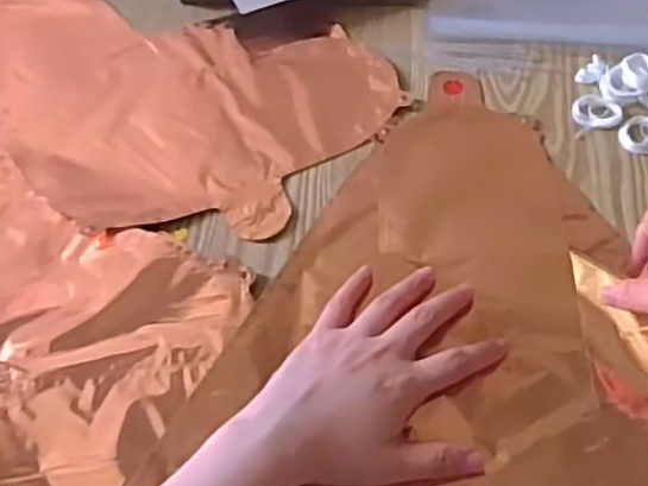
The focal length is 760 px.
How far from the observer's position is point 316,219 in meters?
0.53

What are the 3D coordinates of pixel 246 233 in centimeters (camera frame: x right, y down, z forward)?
(-4.9, -0.8, 52.7)

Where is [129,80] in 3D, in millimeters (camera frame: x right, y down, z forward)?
(-146, -127, 607)

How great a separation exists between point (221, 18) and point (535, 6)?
267 mm

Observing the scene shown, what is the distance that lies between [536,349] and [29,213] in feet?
1.13

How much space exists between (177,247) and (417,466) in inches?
8.36

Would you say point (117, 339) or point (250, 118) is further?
point (250, 118)

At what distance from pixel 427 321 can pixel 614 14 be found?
0.34 meters

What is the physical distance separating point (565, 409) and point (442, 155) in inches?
7.77

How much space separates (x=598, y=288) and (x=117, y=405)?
0.30m

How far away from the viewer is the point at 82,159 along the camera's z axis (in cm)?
57.1

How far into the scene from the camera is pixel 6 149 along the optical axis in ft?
1.90

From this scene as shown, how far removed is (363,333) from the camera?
46.0 centimetres

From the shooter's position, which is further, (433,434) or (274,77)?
(274,77)

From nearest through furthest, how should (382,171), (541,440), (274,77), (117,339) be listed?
(541,440)
(117,339)
(382,171)
(274,77)

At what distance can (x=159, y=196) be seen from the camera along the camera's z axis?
0.55 m

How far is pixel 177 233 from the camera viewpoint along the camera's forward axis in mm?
531

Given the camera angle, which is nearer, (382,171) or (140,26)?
(382,171)

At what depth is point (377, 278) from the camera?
1.657 feet

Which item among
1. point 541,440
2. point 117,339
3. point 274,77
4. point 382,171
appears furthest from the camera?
point 274,77

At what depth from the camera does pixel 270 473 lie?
1.308 feet

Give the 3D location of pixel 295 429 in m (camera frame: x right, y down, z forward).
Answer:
(-0.012, 0.094, 0.410)

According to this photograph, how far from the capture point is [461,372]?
0.45m
